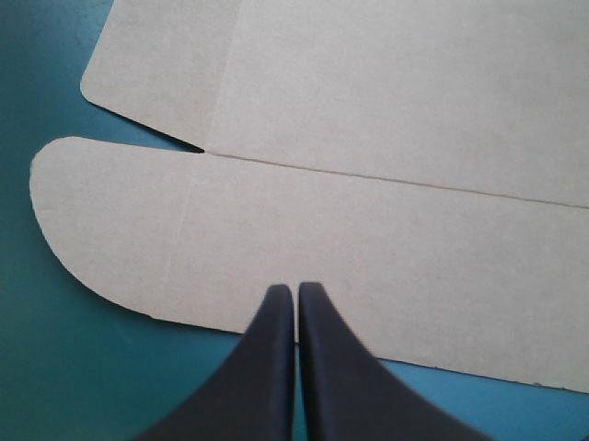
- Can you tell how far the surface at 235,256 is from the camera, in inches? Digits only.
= 9.6
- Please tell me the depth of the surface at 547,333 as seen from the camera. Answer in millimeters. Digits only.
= 226
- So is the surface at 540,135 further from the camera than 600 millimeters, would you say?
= No
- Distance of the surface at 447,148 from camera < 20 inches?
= Yes
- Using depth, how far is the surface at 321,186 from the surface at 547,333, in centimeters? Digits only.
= 13.6
